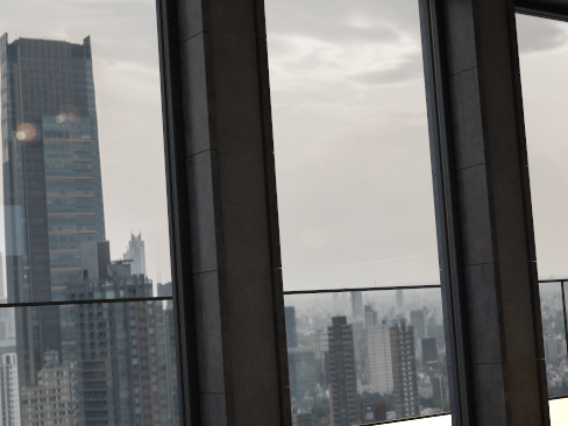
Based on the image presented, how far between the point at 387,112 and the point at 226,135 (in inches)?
53.4

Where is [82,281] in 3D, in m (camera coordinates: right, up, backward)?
(-0.97, -0.33, -4.96)

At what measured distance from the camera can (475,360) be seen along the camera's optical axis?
6229 mm

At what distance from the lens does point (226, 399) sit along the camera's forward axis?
4972mm

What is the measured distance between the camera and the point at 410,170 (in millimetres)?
6237

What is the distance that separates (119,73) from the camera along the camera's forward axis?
522cm

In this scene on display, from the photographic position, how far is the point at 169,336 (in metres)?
5.18

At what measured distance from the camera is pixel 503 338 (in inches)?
240

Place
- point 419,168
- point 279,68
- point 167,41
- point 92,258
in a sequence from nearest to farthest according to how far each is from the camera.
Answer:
point 92,258 → point 167,41 → point 279,68 → point 419,168

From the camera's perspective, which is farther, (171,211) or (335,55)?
(335,55)

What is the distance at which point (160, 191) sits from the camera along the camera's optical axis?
17.3 feet

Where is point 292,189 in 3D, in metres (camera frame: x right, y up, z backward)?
(0.05, 0.13, -5.73)

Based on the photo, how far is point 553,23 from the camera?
717 centimetres

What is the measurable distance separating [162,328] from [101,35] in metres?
1.50

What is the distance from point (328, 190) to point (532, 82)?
1959 millimetres

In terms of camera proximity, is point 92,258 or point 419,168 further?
point 419,168

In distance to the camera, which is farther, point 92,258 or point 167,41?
point 167,41

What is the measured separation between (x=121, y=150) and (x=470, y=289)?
2377mm

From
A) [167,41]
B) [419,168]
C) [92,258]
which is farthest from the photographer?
[419,168]

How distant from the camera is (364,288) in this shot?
5.92 m

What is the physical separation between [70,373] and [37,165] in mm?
991

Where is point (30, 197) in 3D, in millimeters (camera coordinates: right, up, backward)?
(-1188, 73, -4873)

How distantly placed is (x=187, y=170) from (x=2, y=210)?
38.3 inches
